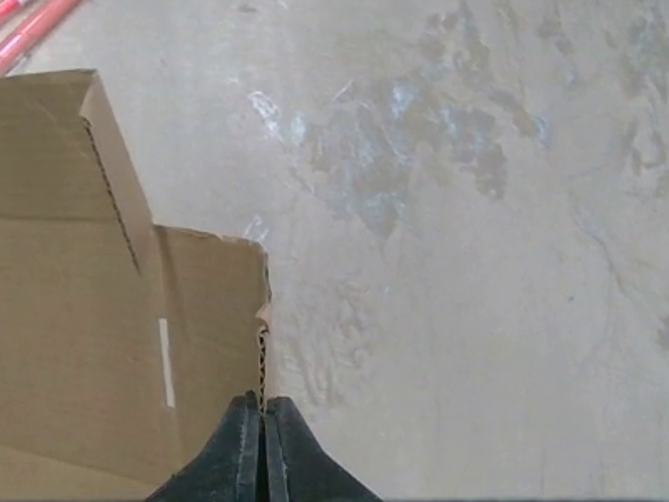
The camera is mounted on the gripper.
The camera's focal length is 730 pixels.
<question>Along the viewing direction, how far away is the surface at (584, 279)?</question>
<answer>about 485mm</answer>
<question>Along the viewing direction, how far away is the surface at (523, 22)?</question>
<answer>about 505mm</answer>
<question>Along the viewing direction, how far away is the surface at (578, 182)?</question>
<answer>about 497mm</answer>
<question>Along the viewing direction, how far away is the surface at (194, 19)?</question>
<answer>about 418mm</answer>
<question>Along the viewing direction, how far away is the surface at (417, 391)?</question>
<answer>about 428mm</answer>
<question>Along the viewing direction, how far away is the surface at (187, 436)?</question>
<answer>about 212mm</answer>
